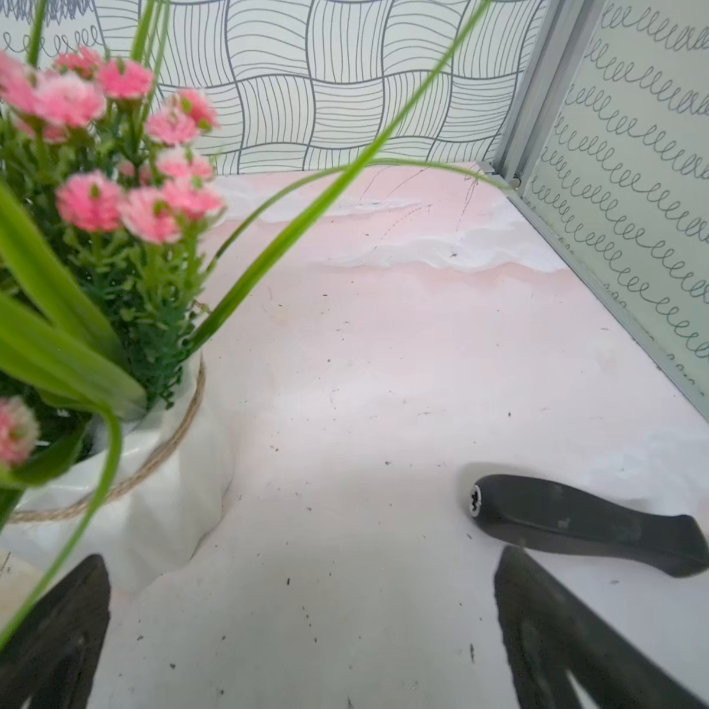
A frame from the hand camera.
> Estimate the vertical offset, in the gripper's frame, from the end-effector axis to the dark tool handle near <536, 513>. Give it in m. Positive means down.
0.040
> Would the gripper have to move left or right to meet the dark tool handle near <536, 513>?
right
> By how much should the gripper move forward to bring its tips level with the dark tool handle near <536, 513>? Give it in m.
0.054
